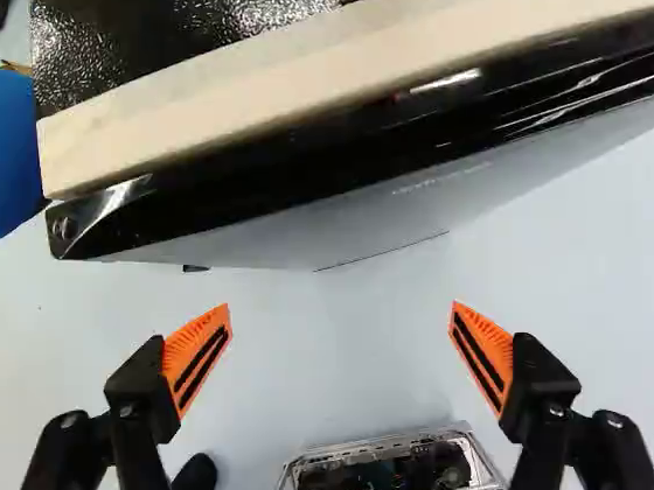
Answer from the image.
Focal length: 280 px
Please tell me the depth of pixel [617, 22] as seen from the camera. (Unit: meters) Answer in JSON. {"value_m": 0.138}
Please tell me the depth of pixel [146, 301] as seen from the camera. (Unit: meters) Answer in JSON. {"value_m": 1.016}
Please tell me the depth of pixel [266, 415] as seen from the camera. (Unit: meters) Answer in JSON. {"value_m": 0.910}
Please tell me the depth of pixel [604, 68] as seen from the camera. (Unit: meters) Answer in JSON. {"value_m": 0.142}
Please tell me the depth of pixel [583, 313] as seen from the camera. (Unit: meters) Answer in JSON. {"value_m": 0.817}
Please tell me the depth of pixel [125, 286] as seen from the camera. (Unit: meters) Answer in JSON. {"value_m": 1.035}
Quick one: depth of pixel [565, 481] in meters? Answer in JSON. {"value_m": 0.753}
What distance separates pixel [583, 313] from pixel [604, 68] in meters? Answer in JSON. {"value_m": 0.980}
